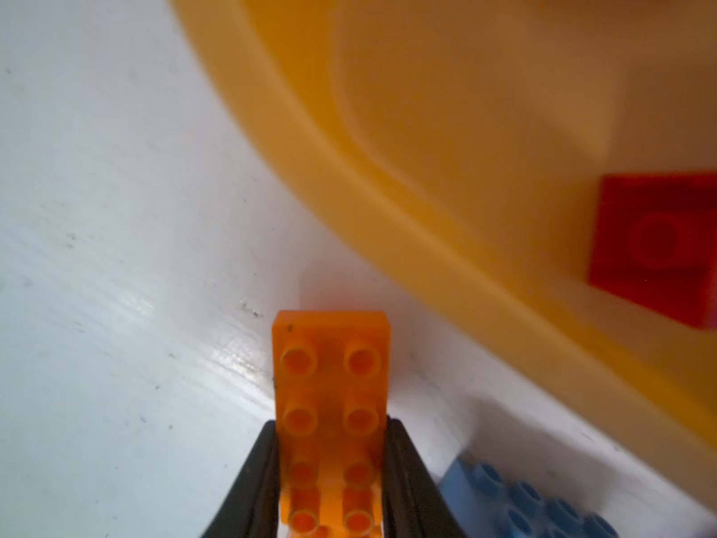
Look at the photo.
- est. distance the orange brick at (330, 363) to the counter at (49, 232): 9.5 cm
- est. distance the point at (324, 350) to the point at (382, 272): 3.1 cm
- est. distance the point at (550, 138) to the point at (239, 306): 10.4 cm
